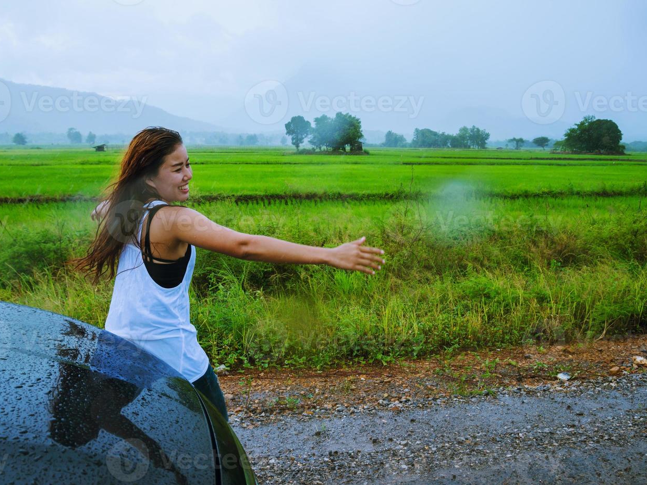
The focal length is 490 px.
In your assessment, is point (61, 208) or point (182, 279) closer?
point (182, 279)

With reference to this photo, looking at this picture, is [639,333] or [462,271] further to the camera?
[462,271]

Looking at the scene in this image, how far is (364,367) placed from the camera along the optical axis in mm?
3682

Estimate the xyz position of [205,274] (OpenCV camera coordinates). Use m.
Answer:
(-1.28, 0.35, 5.21)

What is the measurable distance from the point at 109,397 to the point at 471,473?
1.79 meters

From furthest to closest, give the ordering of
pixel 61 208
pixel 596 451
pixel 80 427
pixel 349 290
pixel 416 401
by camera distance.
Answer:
pixel 61 208 → pixel 349 290 → pixel 416 401 → pixel 596 451 → pixel 80 427

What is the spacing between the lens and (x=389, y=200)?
10.4 meters

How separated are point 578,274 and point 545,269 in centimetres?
46

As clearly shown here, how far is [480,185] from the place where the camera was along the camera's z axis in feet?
37.1

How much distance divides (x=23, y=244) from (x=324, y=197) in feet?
21.0

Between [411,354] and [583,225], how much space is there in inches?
160

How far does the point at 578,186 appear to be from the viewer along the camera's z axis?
10265 millimetres

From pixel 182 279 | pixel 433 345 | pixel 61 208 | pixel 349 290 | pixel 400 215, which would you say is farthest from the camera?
pixel 61 208

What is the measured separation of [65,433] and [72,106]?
308 inches

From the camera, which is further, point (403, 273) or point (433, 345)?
point (403, 273)

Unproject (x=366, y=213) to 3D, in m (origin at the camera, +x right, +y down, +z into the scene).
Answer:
(0.75, -0.50, 8.58)

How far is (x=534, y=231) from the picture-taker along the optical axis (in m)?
6.45

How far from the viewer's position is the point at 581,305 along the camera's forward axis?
463 centimetres

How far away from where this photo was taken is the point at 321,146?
609 inches

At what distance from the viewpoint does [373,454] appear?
8.31 feet

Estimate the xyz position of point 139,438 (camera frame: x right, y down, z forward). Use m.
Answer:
(-0.47, 0.50, 1.23)

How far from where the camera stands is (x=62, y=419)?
3.83 ft

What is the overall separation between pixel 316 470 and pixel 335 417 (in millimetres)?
540
